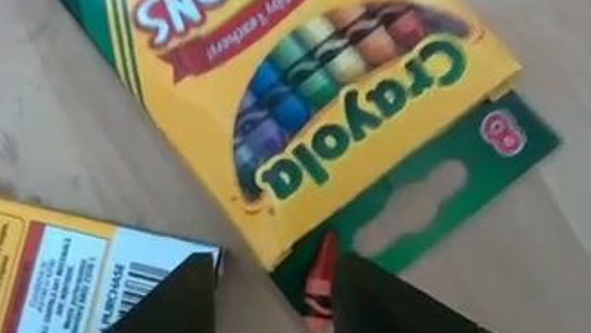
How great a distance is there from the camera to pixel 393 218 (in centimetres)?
13.6

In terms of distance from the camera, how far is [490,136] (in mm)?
138

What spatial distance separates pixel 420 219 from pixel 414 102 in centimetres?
2.7

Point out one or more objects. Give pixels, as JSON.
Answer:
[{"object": "loose red crayon", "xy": [320, 279]}]

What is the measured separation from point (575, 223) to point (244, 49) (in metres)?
0.08

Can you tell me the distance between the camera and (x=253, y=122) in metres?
0.13

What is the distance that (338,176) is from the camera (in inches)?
4.88

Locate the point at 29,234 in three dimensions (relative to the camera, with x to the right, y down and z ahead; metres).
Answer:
(-0.060, 0.015, 0.125)

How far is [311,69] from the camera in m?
0.13

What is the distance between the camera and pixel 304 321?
130 millimetres

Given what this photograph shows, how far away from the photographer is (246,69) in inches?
5.03

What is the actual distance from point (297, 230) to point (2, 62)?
0.291 ft

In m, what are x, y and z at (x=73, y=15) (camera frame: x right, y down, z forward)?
(-0.053, -0.036, 0.134)

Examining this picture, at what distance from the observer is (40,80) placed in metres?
0.14

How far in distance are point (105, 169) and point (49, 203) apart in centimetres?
1.6
